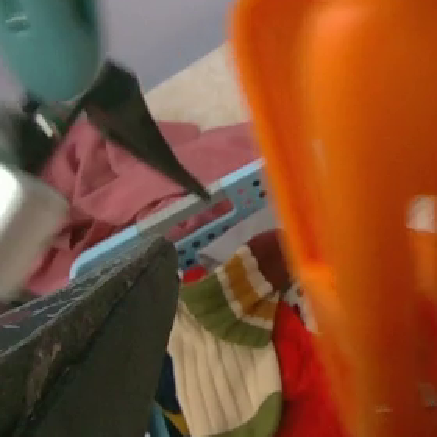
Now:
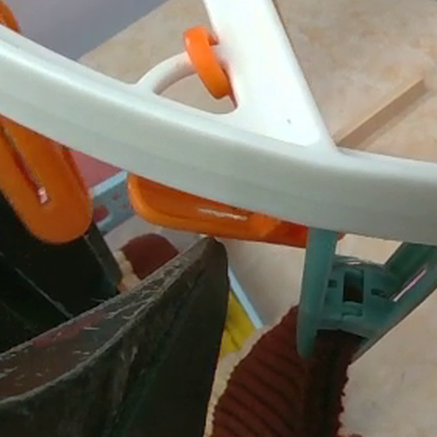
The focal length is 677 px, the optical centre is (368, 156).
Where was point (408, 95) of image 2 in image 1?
out of view
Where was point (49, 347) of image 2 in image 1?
on the gripper
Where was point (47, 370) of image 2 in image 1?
on the gripper
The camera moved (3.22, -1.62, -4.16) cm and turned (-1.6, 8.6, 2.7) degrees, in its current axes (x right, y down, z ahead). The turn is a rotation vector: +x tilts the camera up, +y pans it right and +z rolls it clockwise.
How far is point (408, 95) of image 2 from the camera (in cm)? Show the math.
In image 1: out of view, so can't triangulate
Depth ≈ 70.8 cm
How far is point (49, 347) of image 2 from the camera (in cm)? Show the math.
In image 1: it moves with the camera, so can't triangulate
Depth ≈ 8.6 cm
